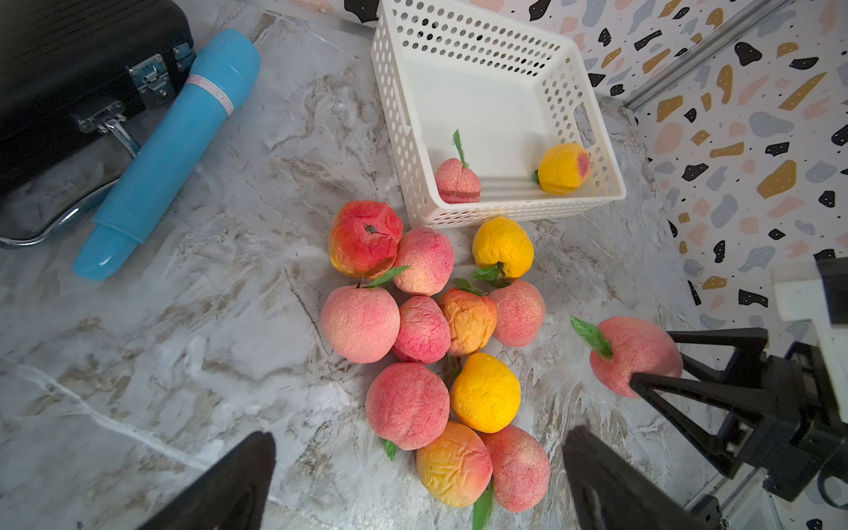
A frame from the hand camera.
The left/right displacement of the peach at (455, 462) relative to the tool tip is 3.1 centimeters to the right.
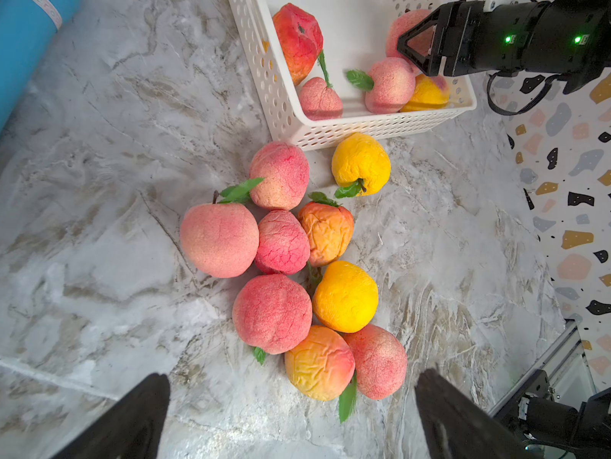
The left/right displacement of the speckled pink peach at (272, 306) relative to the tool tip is 1.8 centimeters to the left.
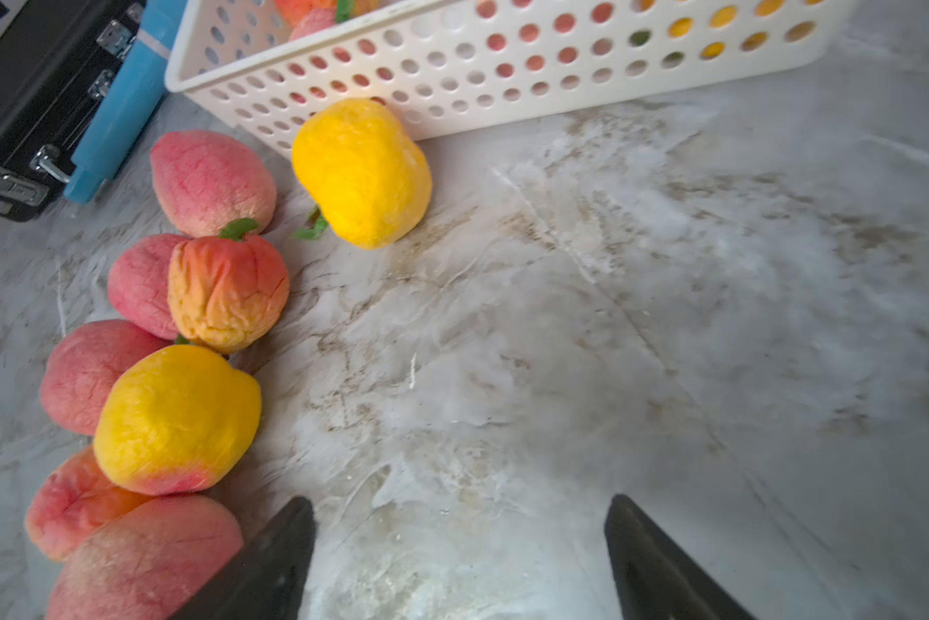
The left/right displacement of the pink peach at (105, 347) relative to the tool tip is 21.3 centimeters to the left.
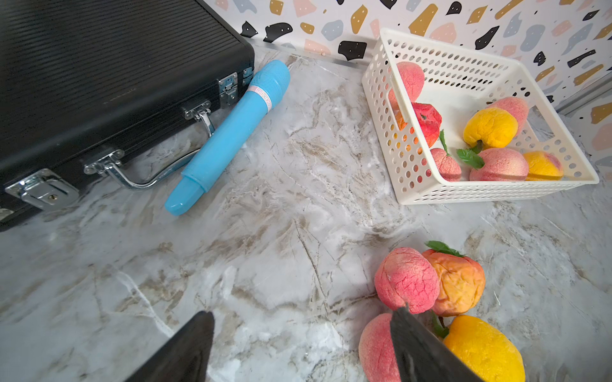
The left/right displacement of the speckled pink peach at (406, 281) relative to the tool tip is 10.3 centimeters to the right.
